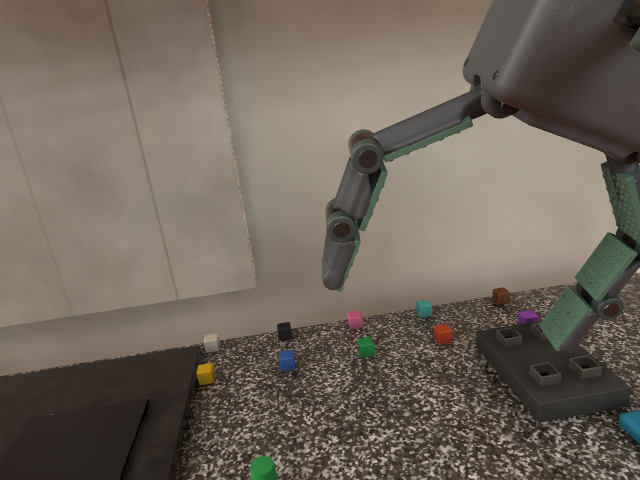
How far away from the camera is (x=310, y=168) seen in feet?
3.757

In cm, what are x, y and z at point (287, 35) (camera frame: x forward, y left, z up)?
(104.2, 7.4, 46.6)

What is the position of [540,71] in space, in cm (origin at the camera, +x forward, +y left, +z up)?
(18.5, -8.9, 6.8)

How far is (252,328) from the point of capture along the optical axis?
1.268 meters

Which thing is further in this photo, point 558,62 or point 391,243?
point 391,243

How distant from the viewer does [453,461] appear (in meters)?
0.569

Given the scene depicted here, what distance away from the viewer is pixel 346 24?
1.049 m

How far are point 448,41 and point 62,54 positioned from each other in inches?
33.24

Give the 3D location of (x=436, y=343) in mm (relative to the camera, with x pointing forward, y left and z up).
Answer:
(814, -207, -184)

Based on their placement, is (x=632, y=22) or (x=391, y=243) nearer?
(x=632, y=22)

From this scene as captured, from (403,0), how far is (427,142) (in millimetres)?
981

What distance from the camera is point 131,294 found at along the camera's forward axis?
1089mm

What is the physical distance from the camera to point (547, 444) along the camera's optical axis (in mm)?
577

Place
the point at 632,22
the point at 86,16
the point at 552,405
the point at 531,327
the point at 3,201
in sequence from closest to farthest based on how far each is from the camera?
1. the point at 632,22
2. the point at 552,405
3. the point at 531,327
4. the point at 86,16
5. the point at 3,201

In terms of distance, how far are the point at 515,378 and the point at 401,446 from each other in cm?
19.7

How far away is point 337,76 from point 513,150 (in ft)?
1.644

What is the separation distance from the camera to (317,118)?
1.108 meters

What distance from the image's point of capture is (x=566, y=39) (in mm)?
179

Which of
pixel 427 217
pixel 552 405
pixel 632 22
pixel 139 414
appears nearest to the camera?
pixel 632 22

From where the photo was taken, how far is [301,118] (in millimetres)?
1104

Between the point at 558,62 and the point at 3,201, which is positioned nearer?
the point at 558,62

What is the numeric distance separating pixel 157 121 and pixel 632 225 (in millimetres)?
924

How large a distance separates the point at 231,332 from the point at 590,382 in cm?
88.8
